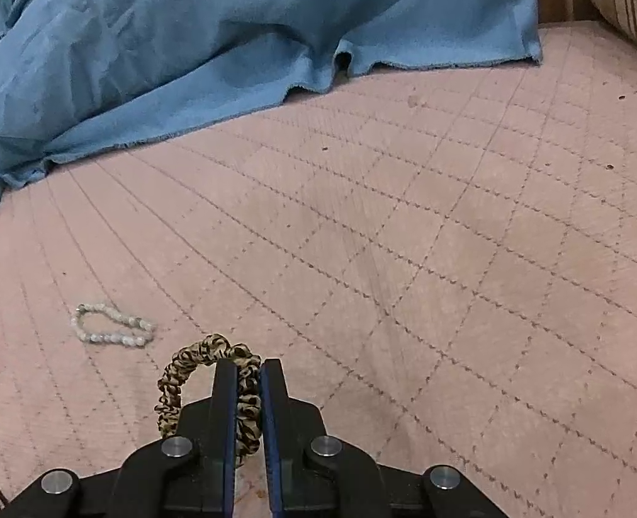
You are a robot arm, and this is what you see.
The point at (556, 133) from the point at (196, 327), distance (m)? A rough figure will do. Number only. 0.28
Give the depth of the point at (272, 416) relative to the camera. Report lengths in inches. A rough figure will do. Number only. 4
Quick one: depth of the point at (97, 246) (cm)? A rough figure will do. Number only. 28
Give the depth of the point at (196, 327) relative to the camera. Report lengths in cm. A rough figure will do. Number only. 21
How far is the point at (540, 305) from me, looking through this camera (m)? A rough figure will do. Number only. 0.16
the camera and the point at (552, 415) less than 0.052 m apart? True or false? false
